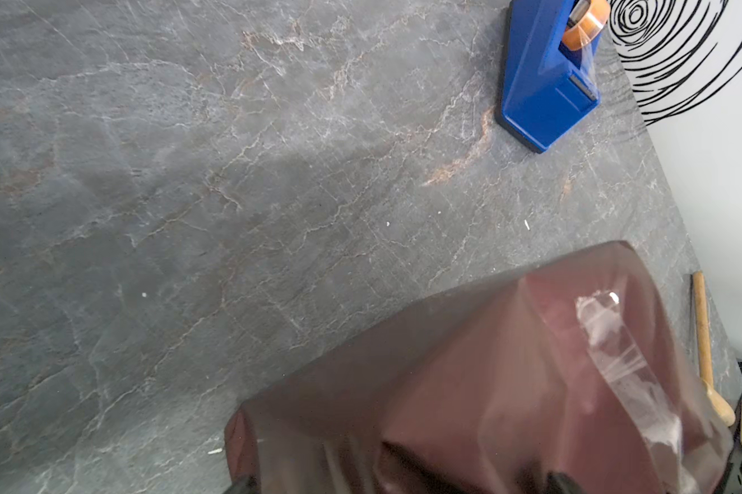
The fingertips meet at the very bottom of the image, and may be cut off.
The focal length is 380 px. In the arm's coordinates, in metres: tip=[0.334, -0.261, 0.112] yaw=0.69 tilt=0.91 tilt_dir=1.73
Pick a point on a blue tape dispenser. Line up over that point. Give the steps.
Blue tape dispenser: pixel (546, 50)
Where the gripper would land: (403, 487)
Error right in the picture ≈ 0.179 m
Error up in the picture ≈ 0.274 m
Picture right, in the arm's axes = (cos(yaw), sin(yaw)) = (cos(0.69), sin(0.69)) = (0.771, 0.637)
Picture up, in the arm's axes = (-sin(yaw), cos(yaw)) = (-0.637, 0.771)
Move = error right × picture right + error up × picture up = 0.179 × (0.771, 0.637) + 0.274 × (-0.637, 0.771) = (-0.037, 0.325) m
Goal = tip + move = (0.334, -0.261) + (-0.037, 0.325) = (0.297, 0.064) m
Distance to move = √((-0.037)² + 0.325²) = 0.327 m
Lined up before the move (within 0.02 m)? 0.327 ≥ 0.02, so no
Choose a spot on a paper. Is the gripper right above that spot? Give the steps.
Paper: pixel (481, 376)
Where the gripper would land: (403, 487)
Error right in the picture ≈ 0.012 m
Error up in the picture ≈ 0.025 m
Picture right, in the arm's axes = (cos(yaw), sin(yaw)) = (cos(0.69), sin(0.69)) = (0.771, 0.637)
Picture up, in the arm's axes = (-sin(yaw), cos(yaw)) = (-0.637, 0.771)
Move = error right × picture right + error up × picture up = 0.012 × (0.771, 0.637) + 0.025 × (-0.637, 0.771) = (-0.007, 0.027) m
Goal = tip + move = (0.334, -0.261) + (-0.007, 0.027) = (0.327, -0.234) m
Distance to move = √((-0.007)² + 0.027²) = 0.028 m
Lined up (within 0.02 m)? 0.028 ≥ 0.02, so no
